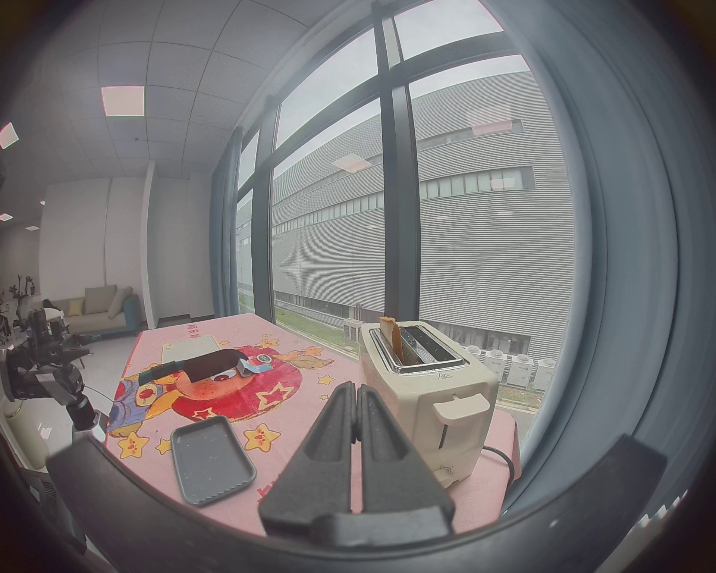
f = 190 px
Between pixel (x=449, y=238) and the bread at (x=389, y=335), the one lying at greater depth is pixel (x=449, y=238).
